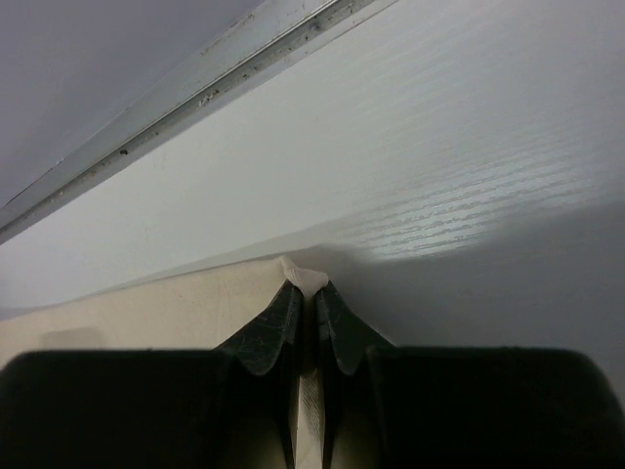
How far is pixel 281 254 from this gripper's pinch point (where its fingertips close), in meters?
0.021

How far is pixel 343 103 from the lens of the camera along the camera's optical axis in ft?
0.456

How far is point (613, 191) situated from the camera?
0.094 meters

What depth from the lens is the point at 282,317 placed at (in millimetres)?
101

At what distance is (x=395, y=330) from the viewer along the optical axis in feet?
0.446

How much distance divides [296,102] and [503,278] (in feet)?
0.323

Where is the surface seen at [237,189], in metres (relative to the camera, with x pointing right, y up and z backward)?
(-0.034, 0.020, -0.179)

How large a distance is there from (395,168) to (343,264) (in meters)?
0.041

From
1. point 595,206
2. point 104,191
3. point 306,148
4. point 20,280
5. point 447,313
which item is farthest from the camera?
point 20,280

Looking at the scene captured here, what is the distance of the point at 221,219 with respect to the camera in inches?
7.42

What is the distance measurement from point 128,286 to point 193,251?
78 millimetres

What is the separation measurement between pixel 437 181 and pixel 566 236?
38 millimetres

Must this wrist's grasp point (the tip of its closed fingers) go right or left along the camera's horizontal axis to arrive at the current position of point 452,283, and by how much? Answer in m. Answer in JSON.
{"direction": "right", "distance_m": 0.048}

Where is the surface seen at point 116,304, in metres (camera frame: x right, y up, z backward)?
(-0.130, -0.048, -0.256)

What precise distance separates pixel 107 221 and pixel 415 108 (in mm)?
227

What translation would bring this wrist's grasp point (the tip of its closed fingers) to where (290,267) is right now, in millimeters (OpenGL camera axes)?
(-5, 5, -3)

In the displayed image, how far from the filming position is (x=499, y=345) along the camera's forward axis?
0.115 meters

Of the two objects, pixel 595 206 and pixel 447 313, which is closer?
pixel 595 206

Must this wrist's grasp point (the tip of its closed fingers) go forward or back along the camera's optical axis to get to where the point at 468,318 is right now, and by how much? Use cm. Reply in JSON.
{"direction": "back", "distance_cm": 3.0}

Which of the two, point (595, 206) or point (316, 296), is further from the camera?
point (316, 296)

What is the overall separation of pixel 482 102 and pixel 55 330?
0.357 meters

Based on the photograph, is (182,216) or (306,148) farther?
(182,216)

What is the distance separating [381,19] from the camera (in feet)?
0.415

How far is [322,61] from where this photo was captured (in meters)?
0.142

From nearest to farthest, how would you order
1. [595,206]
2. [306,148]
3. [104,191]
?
[595,206]
[306,148]
[104,191]

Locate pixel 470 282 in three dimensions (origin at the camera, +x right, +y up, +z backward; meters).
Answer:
(0.049, -0.015, -0.118)

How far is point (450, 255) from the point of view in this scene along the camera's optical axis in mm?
121
